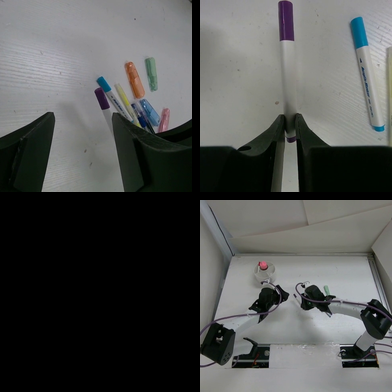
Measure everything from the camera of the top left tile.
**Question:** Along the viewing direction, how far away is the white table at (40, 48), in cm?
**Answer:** 22.8 cm

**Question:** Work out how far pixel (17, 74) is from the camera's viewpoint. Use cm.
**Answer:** 20.5 cm

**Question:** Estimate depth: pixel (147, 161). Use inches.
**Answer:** 2.5 in

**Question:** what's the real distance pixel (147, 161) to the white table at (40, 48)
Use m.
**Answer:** 0.218 m

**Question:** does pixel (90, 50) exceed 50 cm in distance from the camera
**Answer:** no

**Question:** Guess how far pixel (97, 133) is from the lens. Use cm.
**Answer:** 28.3 cm

